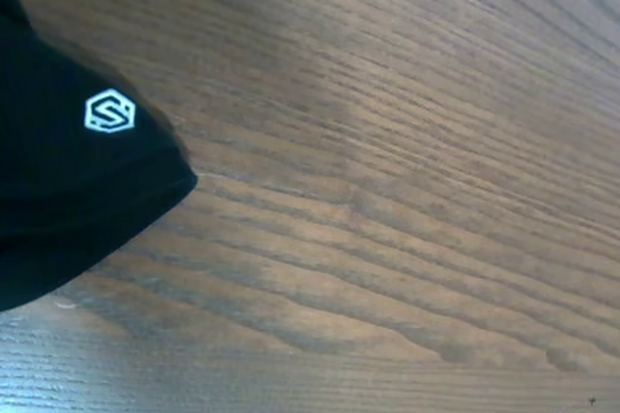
Q1. What gripper opening do I need for the small white logo at (x=108, y=106) (cm)? Answer in JSON.
A1. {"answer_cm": 1.7}

Q2. Quick one: depth of the black garment at (x=2, y=195) (cm)? Answer in JSON.
A2. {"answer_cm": 17.3}

Q3. Depth to the small white logo at (x=108, y=106), please. (Unit: cm) Answer in JSON.
A3. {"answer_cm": 18.9}

